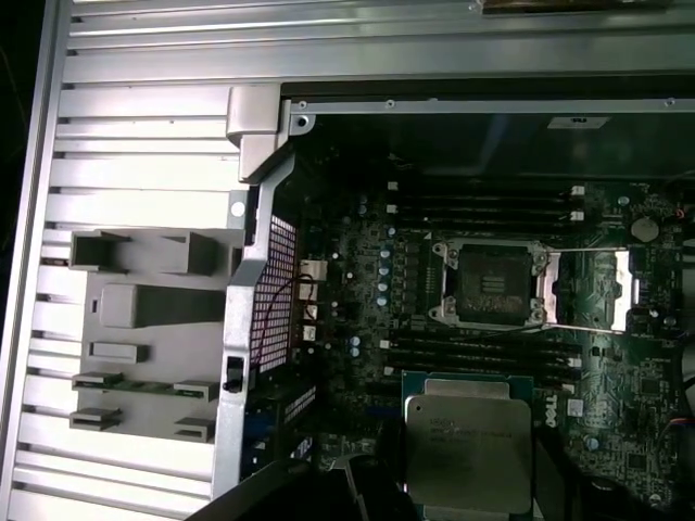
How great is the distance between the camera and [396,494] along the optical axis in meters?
0.102

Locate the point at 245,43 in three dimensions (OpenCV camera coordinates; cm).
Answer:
(-9.8, -22.2, 42.1)

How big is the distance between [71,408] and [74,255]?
0.153m

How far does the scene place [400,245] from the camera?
358 mm

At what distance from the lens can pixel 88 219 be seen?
0.437 m

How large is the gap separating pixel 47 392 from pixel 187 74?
348 mm

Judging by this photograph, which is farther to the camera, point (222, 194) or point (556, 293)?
point (222, 194)

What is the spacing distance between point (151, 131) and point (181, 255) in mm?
145

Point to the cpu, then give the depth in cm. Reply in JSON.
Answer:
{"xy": [469, 449], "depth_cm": 15.1}

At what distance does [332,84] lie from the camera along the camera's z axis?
0.767ft

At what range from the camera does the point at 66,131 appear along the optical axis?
0.451 meters

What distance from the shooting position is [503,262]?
13.45 inches

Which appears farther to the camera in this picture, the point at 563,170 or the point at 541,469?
the point at 563,170

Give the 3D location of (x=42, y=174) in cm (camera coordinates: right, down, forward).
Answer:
(-31.9, -10.0, 44.9)

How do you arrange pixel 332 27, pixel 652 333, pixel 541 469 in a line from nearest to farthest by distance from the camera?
pixel 541 469, pixel 652 333, pixel 332 27

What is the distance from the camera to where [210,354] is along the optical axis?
392mm

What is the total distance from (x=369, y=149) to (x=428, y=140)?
0.157ft

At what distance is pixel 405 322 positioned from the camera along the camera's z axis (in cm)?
35.2
